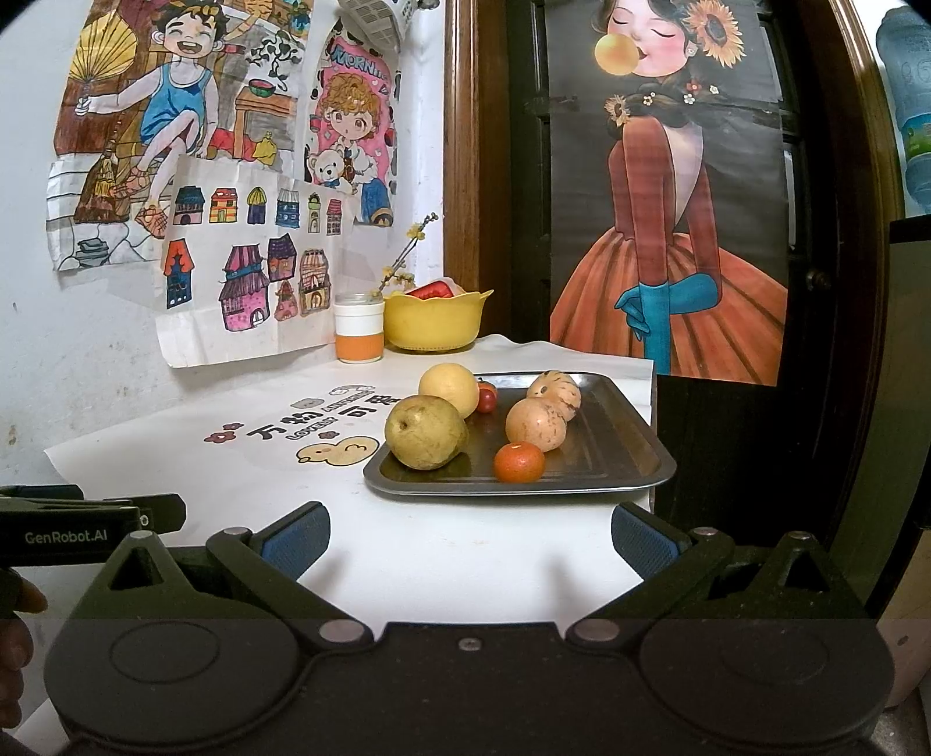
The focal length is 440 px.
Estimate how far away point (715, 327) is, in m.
0.908
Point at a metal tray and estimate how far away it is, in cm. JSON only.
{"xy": [612, 450], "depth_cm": 32.2}
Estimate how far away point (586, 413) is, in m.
0.411
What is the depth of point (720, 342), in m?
0.915
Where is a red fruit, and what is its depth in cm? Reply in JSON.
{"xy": [518, 463], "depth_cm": 26.7}
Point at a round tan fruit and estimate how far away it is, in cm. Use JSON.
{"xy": [535, 421], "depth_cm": 32.1}
